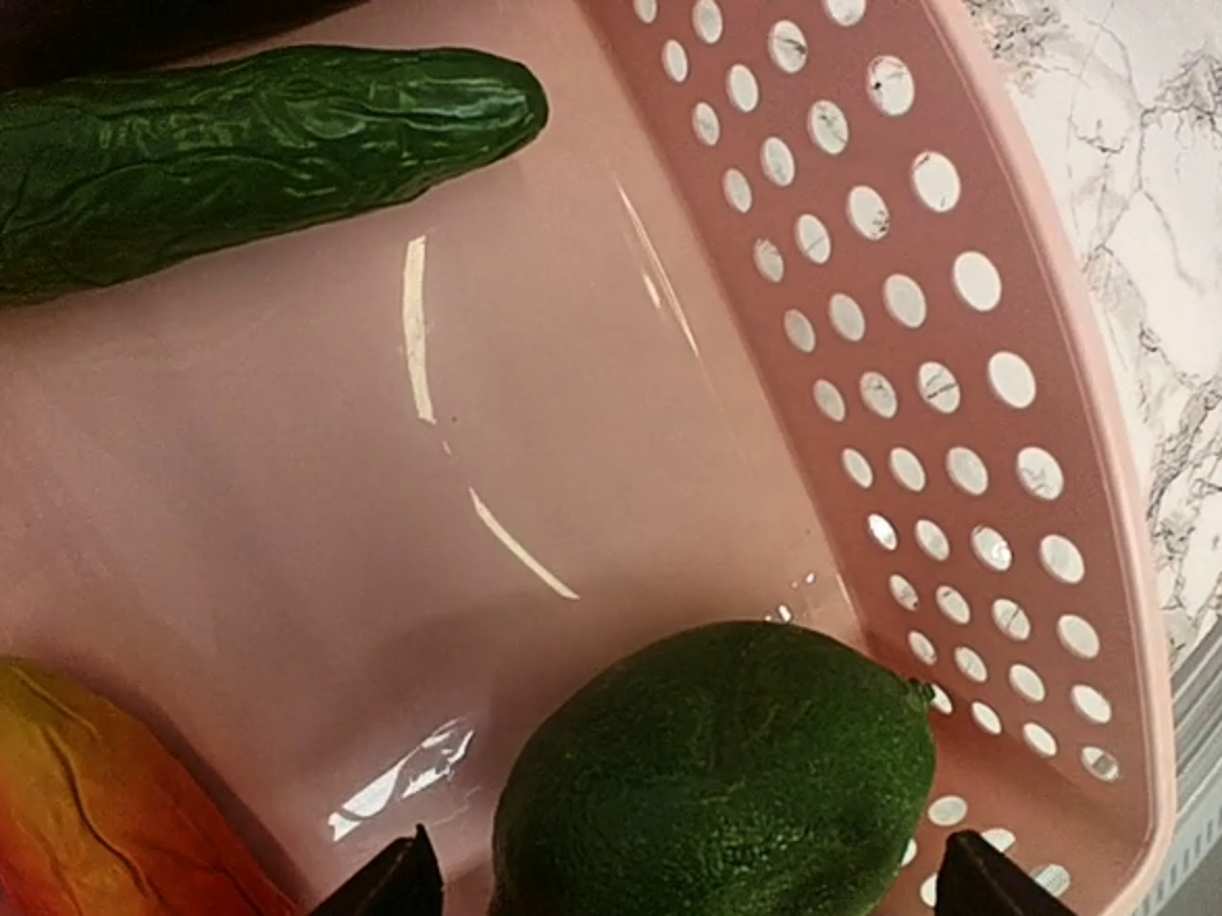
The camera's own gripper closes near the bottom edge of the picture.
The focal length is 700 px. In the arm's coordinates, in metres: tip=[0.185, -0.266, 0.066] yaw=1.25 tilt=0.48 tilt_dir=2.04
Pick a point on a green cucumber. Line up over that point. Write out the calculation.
Green cucumber: at (136, 175)
Going straight down, the gripper lands at: (685, 879)
Gap right in the picture ≈ -0.079 m
Gap up in the picture ≈ 0.108 m
Picture right, in the arm's axes = (cos(yaw), sin(yaw)) = (cos(1.25), sin(1.25)) = (0.315, 0.949)
Picture up, in the arm's axes = (-sin(yaw), cos(yaw)) = (-0.949, 0.315)
Move = gap right × picture right + gap up × picture up = -0.079 × (0.315, 0.949) + 0.108 × (-0.949, 0.315) = (-0.127, -0.041) m
Target = tip + move = (0.185, -0.266) + (-0.127, -0.041) = (0.058, -0.307) m
Distance to move = √((-0.127)² + (-0.041)²) = 0.133 m
Lined up before moving (within 0.02 m)? 0.133 ≥ 0.02, so no
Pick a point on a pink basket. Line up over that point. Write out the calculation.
Pink basket: at (348, 494)
Going straight down, the gripper lands at: (685, 879)
Gap right in the picture ≈ -0.048 m
Gap up in the picture ≈ 0.055 m
Picture right, in the arm's axes = (cos(yaw), sin(yaw)) = (cos(1.25), sin(1.25)) = (0.315, 0.949)
Picture up, in the arm's axes = (-sin(yaw), cos(yaw)) = (-0.949, 0.315)
Move = gap right × picture right + gap up × picture up = -0.048 × (0.315, 0.949) + 0.055 × (-0.949, 0.315) = (-0.067, -0.028) m
Target = tip + move = (0.185, -0.266) + (-0.067, -0.028) = (0.118, -0.294) m
Distance to move = √((-0.067)² + (-0.028)²) = 0.073 m
Lined up before moving (within 0.02 m)? 0.073 ≥ 0.02, so no
